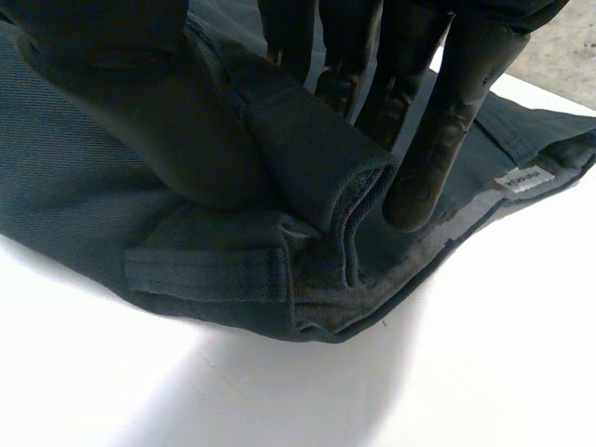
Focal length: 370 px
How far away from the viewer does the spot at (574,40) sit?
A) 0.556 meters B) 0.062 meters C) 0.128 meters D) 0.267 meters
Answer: A
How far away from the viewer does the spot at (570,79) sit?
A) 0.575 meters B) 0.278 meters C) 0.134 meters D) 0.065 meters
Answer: A
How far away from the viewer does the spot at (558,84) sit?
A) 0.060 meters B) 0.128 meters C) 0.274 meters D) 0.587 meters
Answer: D
